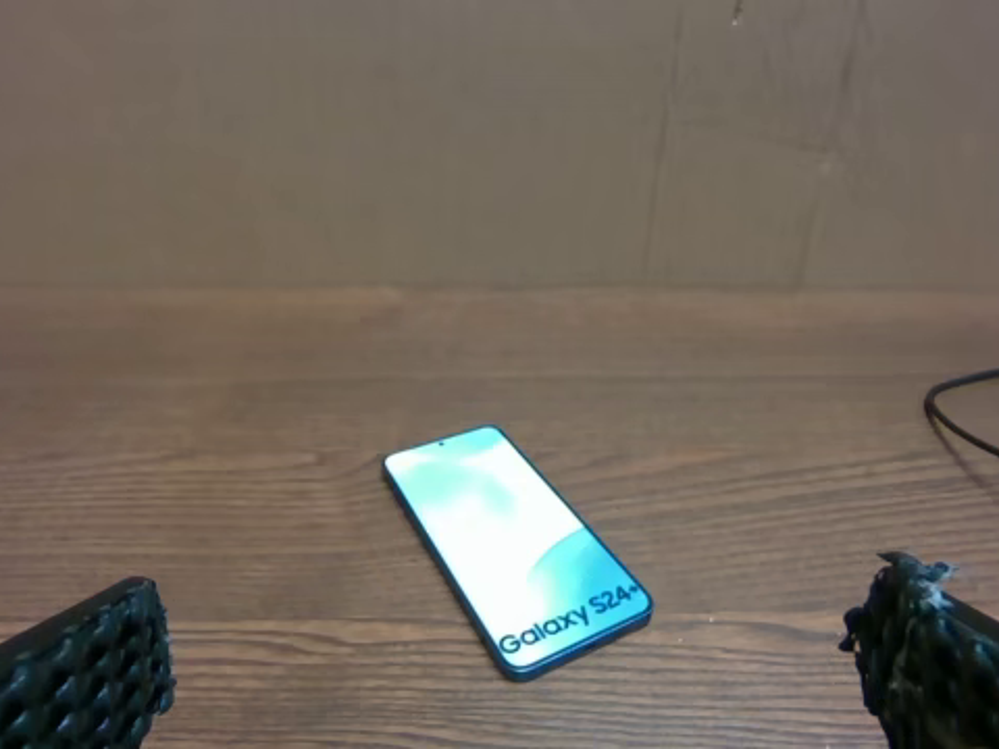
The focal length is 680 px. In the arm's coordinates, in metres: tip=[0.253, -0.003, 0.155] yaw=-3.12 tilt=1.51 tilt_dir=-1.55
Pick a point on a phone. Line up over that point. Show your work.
Phone: pixel (517, 548)
Going straight down, the gripper lands: below the image
Gap right in the image ≈ 0.017 m
Gap up in the image ≈ 0.177 m
Image right, in the arm's axes = (cos(yaw), sin(yaw)) = (cos(-3.12), sin(-3.12)) = (-1.000, -0.022)
Image up, in the arm's axes = (-sin(yaw), cos(yaw)) = (0.022, -1.000)
Move = gap right × image right + gap up × image up = 0.017 × (-1.000, -0.022) + 0.177 × (0.022, -1.000) = (-0.013, -0.177) m
New position = tip + move = (0.253, -0.003) + (-0.013, -0.177) = (0.240, -0.180) m
Distance to move = √((-0.013)² + (-0.177)²) = 0.177 m
Already lined up (within 0.02 m)? 0.177 ≥ 0.02, so no
